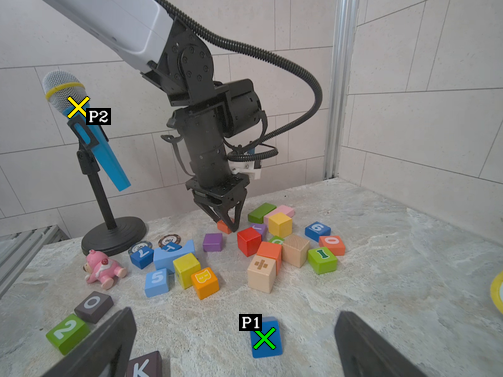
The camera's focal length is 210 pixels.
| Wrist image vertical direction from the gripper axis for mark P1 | down |
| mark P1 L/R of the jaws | right |
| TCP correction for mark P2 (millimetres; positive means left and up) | 241, 62 |
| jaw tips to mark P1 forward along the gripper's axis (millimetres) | 74 |
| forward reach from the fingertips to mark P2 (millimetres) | 286 |
